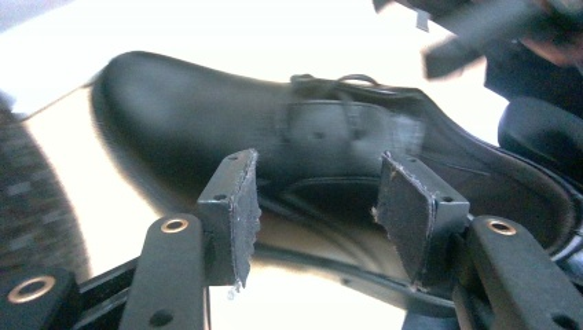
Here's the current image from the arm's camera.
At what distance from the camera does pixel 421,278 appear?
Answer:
That's 7.9cm.
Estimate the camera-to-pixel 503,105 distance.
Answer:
32.2cm.
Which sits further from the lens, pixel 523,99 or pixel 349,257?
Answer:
The farther one is pixel 523,99.
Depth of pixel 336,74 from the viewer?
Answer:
That's 29.0cm.
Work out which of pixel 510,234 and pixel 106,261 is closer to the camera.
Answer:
Pixel 510,234 is the nearer one.
